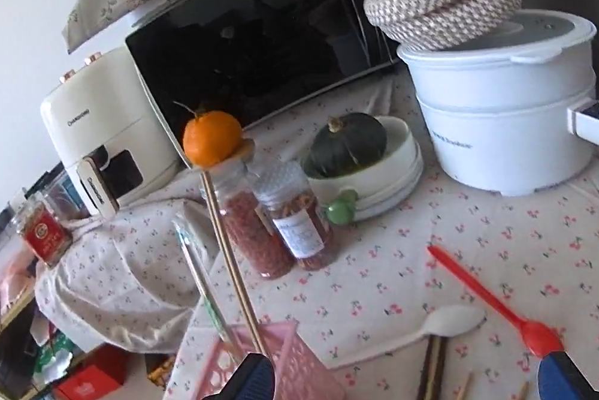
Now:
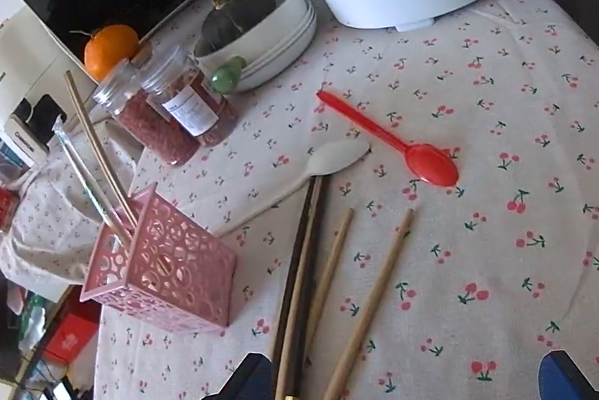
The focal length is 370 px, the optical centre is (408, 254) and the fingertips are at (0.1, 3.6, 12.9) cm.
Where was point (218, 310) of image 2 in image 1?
out of view
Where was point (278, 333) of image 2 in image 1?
out of view
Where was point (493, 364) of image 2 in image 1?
out of view
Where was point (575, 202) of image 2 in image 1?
out of view
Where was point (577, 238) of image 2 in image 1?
out of view
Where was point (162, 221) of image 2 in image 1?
[297, 359]
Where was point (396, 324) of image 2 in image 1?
out of view
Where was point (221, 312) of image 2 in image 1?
out of view
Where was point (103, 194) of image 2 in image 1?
[221, 307]
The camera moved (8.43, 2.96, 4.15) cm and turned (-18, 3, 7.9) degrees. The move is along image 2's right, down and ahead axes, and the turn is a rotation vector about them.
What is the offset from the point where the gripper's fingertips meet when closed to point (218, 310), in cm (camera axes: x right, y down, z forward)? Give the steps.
In image 1: out of view, so can't triangulate
Estimated depth ≈ 25.7 cm
Right of the camera ≈ -14.6 cm
Down from the camera ≈ 4.4 cm
From the fingertips = (right, down, depth) - fingertips = (-14.6, 4.4, 25.7) - (0.1, 3.6, 12.9) = (-14.7, 0.8, 12.8) cm
Between the fingers? no
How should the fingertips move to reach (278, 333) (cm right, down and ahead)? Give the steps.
In image 1: out of view, so can't triangulate
Estimated depth ≈ 23.5 cm
Right of the camera ≈ -8.8 cm
Down from the camera ≈ 5.4 cm
From the fingertips = (right, down, depth) - fingertips = (-8.8, 5.4, 23.5) - (0.1, 3.6, 12.9) = (-8.9, 1.8, 10.6) cm
Between the fingers? no
